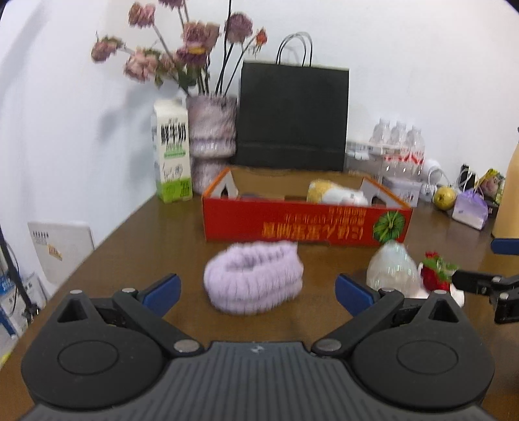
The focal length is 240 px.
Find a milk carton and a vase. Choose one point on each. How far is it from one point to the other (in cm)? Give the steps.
Milk carton: at (170, 135), depth ≈ 47.6 cm
Vase: at (211, 114), depth ≈ 49.7 cm
Gap across the image ≈ 9.9 cm
Depth gap = 49.7 − 47.6 = 2.1 cm
Distance = √(gap across the image² + depth gap²) = √(9.9² + 2.1²) = 10.1 cm
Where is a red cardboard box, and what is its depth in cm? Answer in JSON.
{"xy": [247, 203], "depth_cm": 33.4}
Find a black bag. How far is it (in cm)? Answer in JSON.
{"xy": [292, 116], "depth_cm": 51.4}
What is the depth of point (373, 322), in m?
0.069
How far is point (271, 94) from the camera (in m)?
0.498
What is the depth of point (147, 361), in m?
0.049
